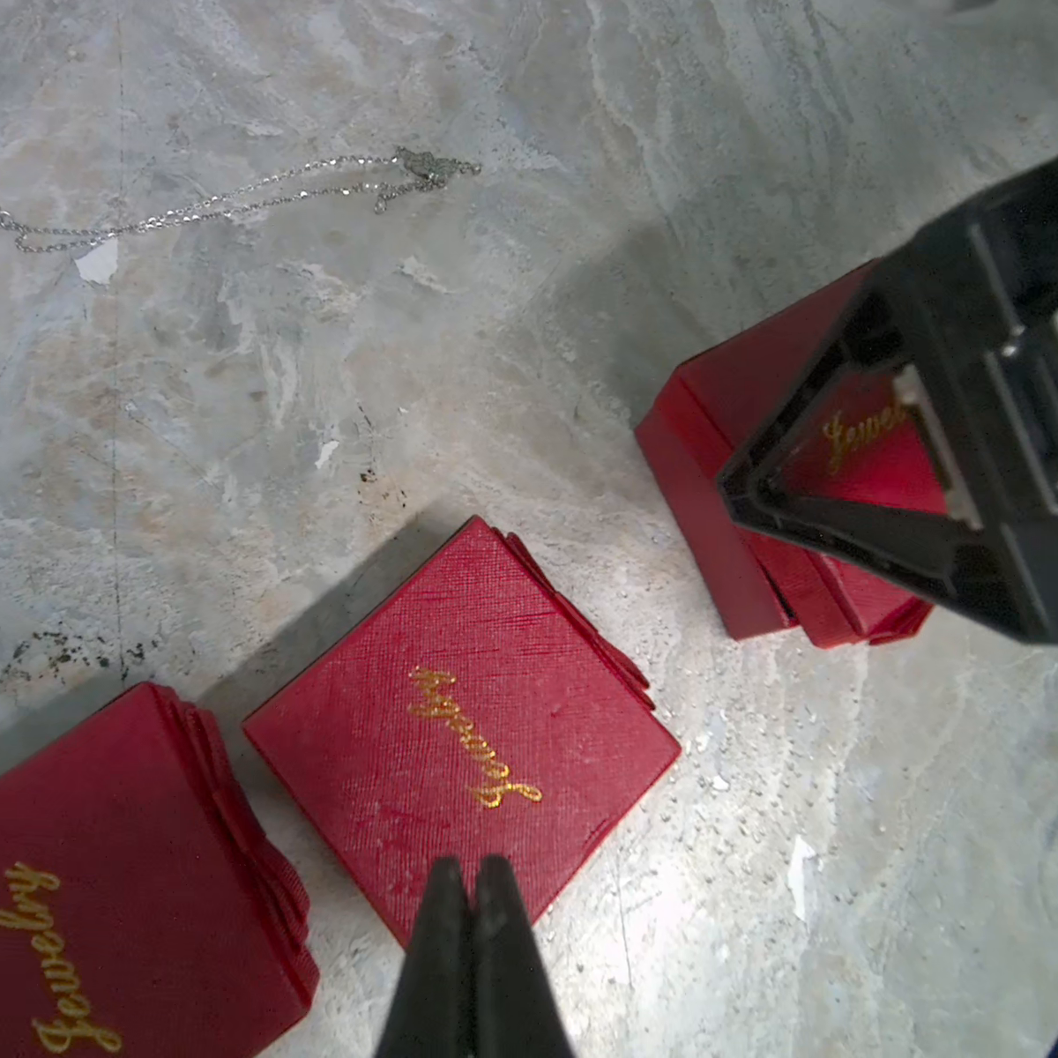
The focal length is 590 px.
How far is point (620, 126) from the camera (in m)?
0.268
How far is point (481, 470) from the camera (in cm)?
21.6
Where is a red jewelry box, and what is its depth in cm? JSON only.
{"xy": [468, 736], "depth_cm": 15.7}
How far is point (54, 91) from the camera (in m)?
0.242
